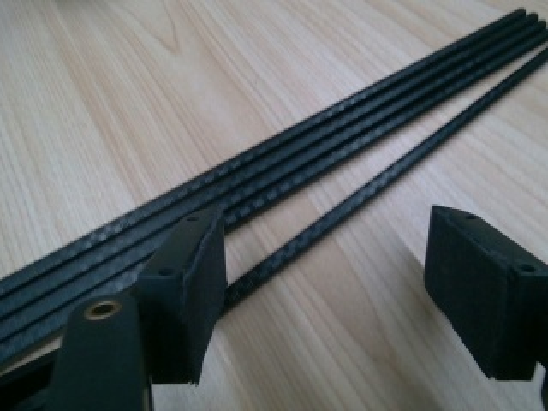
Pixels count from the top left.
1. Please tell me the depth of the surface at x=89, y=101 as seen from the camera. (Unit: m)
0.147
2. Please tell me the depth of the surface at x=408, y=254 as seen from the camera. (Unit: m)
0.108
3. what depth is the surface at x=72, y=55 at
(Unit: m)
0.160
4. In this photo, does the surface at x=334, y=208 lie less than 0.2 meters from the point the shot was taken from? Return a boolean.
True
5. Taking 0.062 meters as the threshold, is the surface at x=372, y=293 beyond it from the camera? Return a boolean.
True
6. How far off is the surface at x=279, y=363 from whoever took this picture? (Unit: m)
0.099
7. Say the depth of the surface at x=279, y=315. (Unit: m)
0.105
8. Tell me how far it is between the surface at x=89, y=101 and the surface at x=279, y=363. (Unit: m)
0.120
